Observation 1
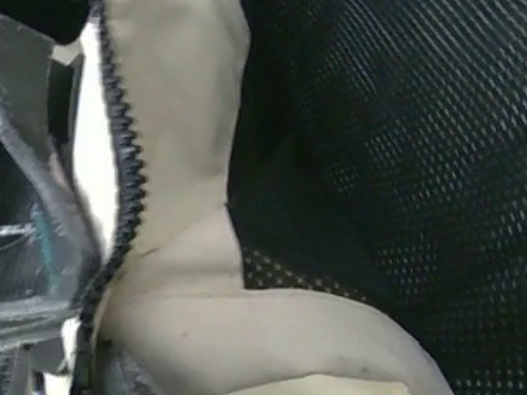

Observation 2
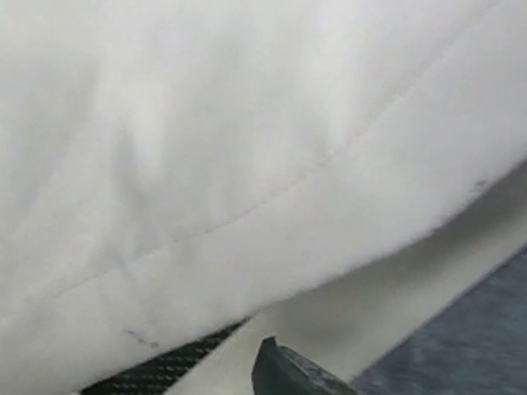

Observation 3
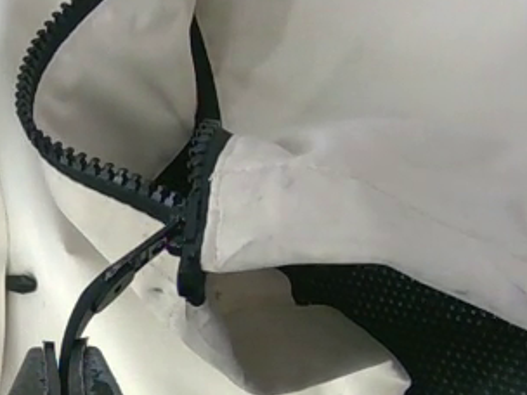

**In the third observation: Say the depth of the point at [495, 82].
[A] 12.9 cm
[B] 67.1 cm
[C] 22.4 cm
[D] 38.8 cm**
C

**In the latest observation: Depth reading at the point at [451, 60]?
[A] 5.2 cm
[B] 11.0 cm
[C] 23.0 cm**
C

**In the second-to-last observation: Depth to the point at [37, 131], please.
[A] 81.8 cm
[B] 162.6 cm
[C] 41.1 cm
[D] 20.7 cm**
D

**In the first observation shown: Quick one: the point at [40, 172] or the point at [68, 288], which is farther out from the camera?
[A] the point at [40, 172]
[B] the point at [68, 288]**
A

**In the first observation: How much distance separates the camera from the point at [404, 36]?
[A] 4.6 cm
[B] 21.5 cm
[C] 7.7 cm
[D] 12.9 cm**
B

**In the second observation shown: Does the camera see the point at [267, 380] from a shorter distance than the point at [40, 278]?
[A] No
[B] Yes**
B

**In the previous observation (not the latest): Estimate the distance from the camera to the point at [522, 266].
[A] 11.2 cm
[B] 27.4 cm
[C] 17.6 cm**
C

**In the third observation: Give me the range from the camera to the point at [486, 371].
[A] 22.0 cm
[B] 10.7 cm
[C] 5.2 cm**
A

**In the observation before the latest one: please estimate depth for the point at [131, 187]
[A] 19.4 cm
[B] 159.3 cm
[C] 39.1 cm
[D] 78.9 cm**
A

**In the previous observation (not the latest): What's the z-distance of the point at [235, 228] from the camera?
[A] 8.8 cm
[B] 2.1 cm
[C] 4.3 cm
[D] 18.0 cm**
D

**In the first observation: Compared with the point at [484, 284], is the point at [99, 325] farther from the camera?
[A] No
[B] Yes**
A

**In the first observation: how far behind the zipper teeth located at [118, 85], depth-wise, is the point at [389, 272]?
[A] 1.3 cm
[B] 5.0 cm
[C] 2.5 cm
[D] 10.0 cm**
B

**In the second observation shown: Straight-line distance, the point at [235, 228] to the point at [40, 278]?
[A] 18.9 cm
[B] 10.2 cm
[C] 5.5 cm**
C

